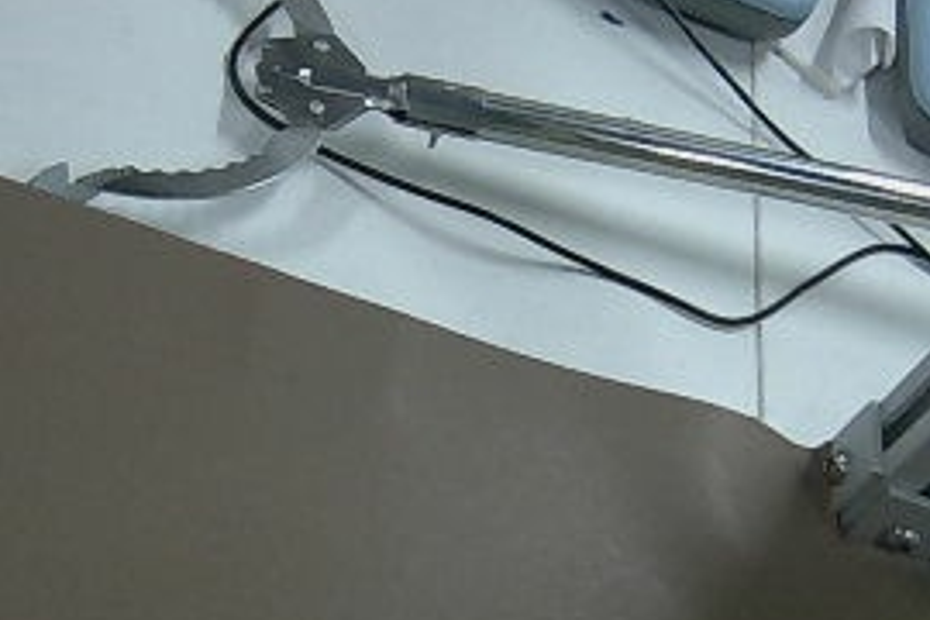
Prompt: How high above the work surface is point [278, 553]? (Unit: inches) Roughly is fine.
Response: 0

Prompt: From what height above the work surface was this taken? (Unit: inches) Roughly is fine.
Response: 12

